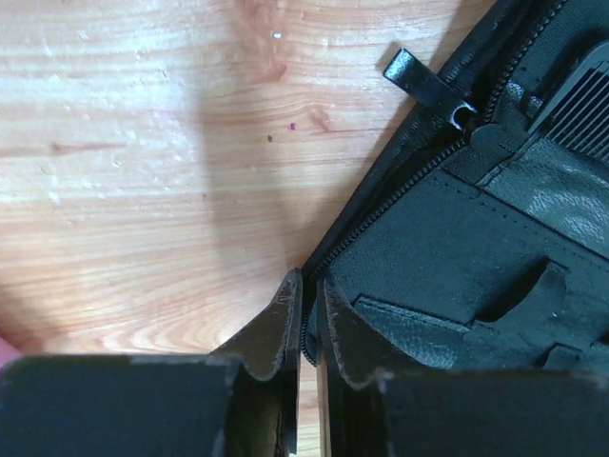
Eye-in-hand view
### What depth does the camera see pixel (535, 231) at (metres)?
I'd estimate 0.148 metres.

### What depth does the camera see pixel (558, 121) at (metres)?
I'd estimate 0.121 metres.

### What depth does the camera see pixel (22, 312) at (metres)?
I'd estimate 0.151 metres.

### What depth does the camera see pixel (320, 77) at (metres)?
I'd estimate 0.115 metres.

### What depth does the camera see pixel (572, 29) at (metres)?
I'd estimate 0.109 metres.

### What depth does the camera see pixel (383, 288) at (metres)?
I'd estimate 0.157 metres.

